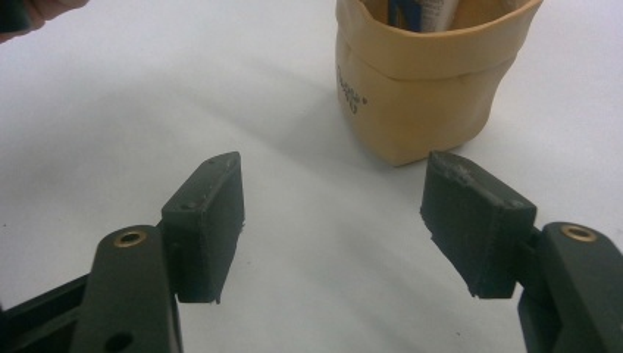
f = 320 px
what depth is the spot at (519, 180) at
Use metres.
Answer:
0.152 m
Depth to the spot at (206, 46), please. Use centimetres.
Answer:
24.1 cm
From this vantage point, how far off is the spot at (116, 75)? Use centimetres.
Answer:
23.7 cm
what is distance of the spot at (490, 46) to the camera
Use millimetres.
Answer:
103 mm
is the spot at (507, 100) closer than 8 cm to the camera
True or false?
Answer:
false
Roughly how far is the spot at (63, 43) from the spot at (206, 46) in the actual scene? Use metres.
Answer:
0.135 m
